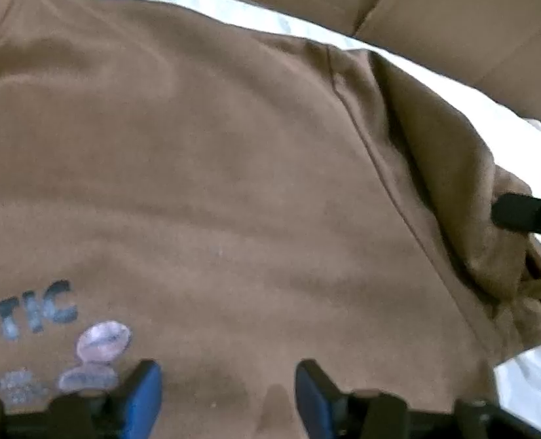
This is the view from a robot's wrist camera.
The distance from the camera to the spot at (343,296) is 219 millimeters.
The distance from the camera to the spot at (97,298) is 172 millimeters.
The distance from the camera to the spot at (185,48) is 246 millimeters.
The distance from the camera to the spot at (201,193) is 215 millimeters.
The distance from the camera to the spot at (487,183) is 250 millimeters.
